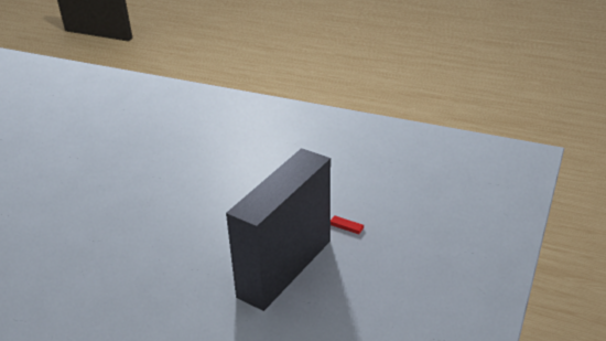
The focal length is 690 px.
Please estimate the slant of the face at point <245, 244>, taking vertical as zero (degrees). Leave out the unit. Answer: 0
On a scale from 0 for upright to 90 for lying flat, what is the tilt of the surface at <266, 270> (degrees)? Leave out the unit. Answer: 0
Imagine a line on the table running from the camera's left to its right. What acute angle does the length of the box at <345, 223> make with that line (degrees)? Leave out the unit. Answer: 29
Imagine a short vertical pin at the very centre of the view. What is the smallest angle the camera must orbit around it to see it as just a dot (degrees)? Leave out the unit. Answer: 55
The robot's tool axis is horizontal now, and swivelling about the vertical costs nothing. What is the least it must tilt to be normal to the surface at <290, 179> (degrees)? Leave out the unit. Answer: 90
